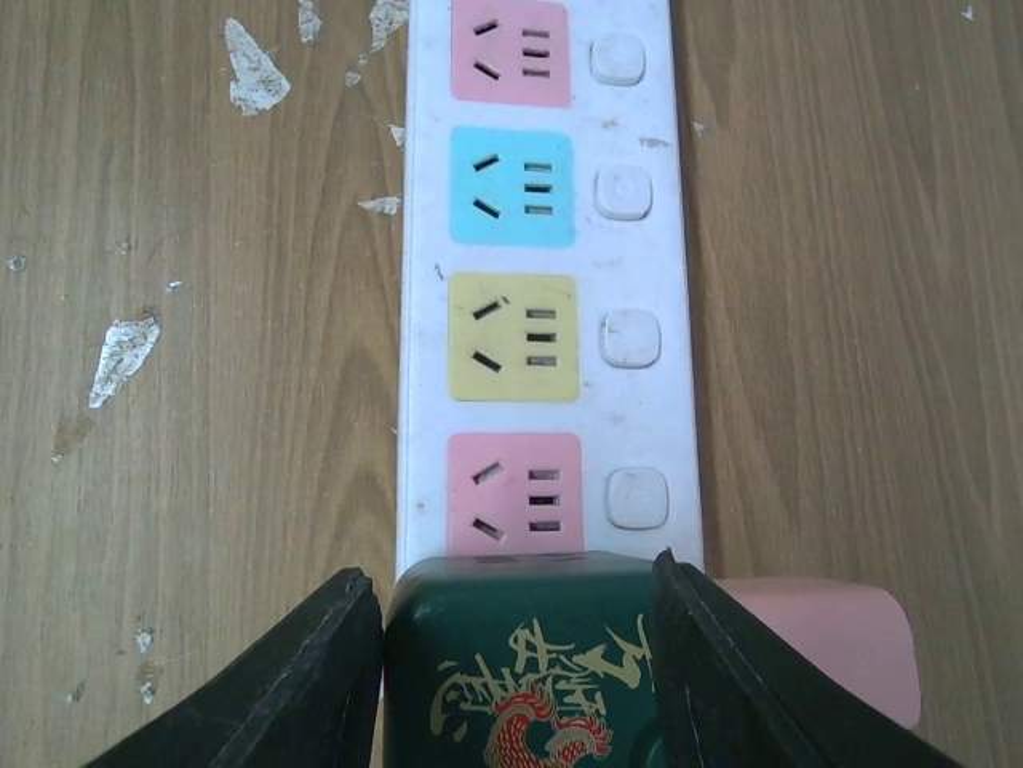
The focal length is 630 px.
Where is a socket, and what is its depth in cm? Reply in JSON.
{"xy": [513, 327], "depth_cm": 16.2}
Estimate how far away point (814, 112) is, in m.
0.23
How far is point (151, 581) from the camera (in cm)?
16.6
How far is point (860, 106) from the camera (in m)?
0.23
